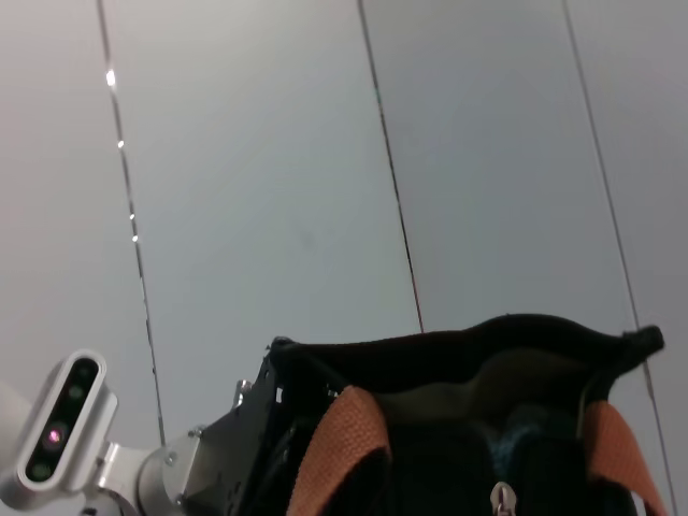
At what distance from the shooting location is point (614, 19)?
0.643 meters

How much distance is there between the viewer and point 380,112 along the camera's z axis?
1029mm

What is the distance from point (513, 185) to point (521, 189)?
0.052ft

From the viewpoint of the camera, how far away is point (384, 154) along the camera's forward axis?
101.8 cm

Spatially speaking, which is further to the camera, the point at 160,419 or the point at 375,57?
the point at 375,57

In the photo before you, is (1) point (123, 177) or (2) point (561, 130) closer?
(2) point (561, 130)

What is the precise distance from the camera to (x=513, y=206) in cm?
79.8

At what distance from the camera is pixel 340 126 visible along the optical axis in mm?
994

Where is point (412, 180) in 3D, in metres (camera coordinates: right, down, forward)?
(0.092, -0.120, 0.977)

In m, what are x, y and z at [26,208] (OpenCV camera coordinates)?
(-0.399, -0.064, 0.809)

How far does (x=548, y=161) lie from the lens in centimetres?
74.0

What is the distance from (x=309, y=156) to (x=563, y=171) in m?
0.391

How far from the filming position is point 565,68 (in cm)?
70.5

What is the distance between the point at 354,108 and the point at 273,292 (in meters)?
0.316

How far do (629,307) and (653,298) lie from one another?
1.23 inches

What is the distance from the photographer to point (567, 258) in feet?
2.394

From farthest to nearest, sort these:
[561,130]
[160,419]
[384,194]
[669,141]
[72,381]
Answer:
[384,194] > [160,419] > [561,130] > [669,141] > [72,381]

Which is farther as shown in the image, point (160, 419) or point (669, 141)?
point (160, 419)

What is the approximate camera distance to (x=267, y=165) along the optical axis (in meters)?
0.942

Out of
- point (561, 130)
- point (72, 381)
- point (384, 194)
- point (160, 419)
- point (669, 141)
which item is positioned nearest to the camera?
point (72, 381)

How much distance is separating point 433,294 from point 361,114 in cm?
30.0

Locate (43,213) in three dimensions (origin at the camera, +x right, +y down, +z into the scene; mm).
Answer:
(-382, -58, 817)

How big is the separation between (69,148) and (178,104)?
0.156m
